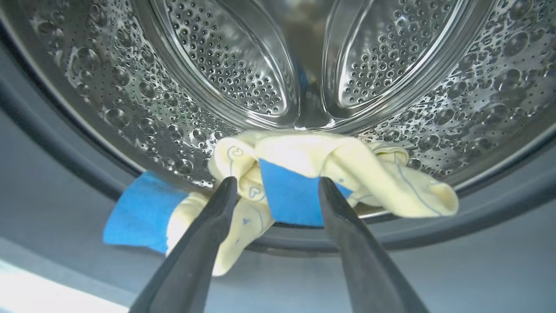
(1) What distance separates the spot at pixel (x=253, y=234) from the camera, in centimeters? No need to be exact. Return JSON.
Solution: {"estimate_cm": 16}
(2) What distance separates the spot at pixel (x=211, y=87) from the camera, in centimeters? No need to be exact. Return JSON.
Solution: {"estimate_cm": 39}
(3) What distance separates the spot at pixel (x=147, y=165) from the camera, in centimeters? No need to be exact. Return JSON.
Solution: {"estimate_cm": 18}
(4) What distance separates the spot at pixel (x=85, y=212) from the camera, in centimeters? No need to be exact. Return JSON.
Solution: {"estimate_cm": 13}
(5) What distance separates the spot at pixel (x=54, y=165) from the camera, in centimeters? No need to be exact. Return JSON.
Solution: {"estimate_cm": 12}
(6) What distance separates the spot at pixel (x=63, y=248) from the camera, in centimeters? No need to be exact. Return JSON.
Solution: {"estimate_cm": 11}
